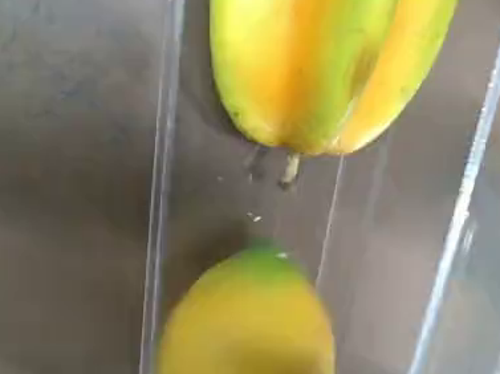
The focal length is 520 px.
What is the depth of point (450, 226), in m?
0.233
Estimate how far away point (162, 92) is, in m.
0.178
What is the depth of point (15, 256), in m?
0.185
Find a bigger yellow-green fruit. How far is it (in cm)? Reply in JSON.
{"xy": [338, 27], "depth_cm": 12.4}
